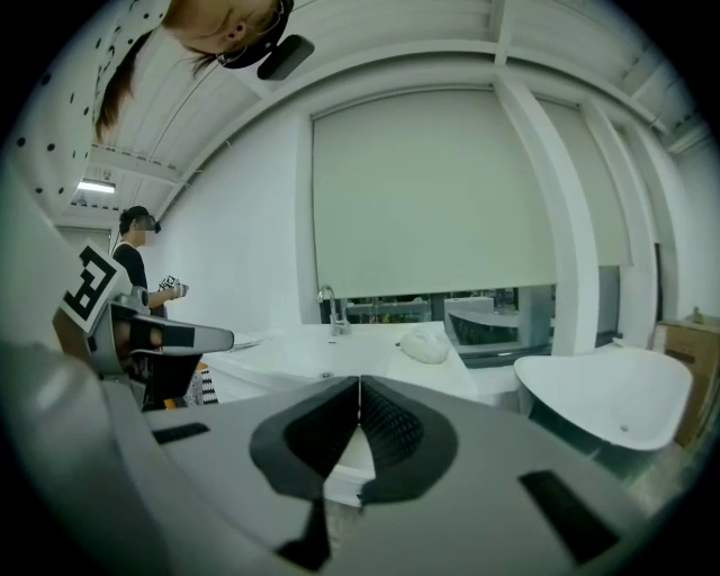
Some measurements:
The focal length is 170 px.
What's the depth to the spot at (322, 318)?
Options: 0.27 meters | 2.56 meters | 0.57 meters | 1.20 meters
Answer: 1.20 meters
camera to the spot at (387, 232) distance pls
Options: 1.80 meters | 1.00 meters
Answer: 1.00 meters
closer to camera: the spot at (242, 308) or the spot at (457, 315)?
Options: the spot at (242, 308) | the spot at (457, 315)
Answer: the spot at (242, 308)
